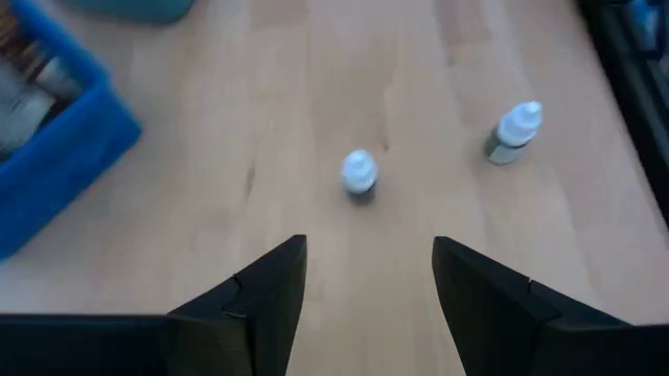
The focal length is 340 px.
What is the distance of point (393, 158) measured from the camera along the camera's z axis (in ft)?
0.699

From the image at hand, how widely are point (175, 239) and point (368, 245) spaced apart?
0.399 feet

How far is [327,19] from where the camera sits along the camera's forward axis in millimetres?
256

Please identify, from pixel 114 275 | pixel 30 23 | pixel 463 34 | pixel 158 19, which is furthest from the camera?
pixel 158 19

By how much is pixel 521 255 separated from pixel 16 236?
0.306 m

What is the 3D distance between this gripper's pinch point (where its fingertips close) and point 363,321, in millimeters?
91

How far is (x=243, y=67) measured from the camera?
0.250 m

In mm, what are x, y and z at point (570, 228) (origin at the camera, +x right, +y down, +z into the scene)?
(130, 21, 187)

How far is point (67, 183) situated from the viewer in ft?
0.701

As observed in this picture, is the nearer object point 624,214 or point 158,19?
point 624,214

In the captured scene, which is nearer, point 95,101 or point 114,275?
point 95,101

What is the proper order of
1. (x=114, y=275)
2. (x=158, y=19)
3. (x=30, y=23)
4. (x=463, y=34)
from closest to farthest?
(x=30, y=23), (x=114, y=275), (x=463, y=34), (x=158, y=19)

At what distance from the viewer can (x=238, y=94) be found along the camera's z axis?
9.56 inches

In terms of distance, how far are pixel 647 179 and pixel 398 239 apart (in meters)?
0.149

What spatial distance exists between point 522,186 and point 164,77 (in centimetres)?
26.1

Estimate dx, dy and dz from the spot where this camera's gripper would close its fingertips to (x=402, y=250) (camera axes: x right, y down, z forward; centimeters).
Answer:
(2.7, 1.5, 8.4)

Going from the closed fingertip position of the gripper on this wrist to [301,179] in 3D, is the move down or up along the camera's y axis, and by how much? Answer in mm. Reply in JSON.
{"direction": "up", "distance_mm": 27}

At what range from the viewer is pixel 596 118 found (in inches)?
8.13

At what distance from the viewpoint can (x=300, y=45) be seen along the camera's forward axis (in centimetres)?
25.1

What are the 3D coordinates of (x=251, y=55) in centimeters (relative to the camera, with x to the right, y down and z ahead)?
(-6.5, -10.2, 25.3)

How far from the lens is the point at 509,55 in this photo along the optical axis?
0.746 ft

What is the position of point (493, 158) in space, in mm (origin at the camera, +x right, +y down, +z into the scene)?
(93, -20, 200)

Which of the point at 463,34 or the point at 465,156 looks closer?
the point at 465,156

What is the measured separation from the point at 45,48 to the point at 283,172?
0.149 m

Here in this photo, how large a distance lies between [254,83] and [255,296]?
20.9 cm

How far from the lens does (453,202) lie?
0.655ft

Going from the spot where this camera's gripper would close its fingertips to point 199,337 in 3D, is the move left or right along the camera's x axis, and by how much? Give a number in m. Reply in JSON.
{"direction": "left", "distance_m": 0.027}
